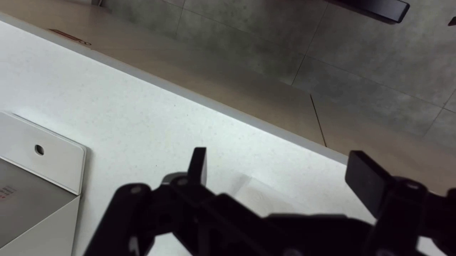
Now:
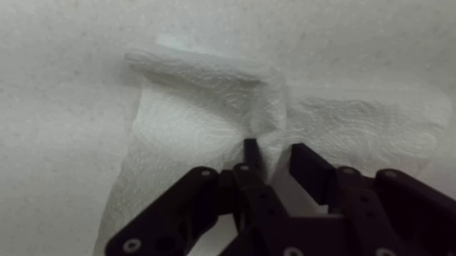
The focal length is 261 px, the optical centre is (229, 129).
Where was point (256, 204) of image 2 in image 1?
on the gripper
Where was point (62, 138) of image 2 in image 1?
hidden
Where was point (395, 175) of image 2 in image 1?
on the gripper
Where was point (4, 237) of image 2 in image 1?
hidden
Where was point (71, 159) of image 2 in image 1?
hidden
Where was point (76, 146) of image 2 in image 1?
hidden
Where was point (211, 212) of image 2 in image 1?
on the gripper
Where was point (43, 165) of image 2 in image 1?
hidden
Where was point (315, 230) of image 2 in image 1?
on the gripper
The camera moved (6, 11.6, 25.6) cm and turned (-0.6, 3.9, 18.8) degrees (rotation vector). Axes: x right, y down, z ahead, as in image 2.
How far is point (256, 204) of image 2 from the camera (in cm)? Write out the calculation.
Same point in image 1: it moves with the camera, so can't triangulate
Depth ≈ 9.3 cm
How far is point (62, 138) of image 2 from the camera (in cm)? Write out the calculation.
Same point in image 1: hidden, so can't triangulate
Depth ≈ 18.0 cm
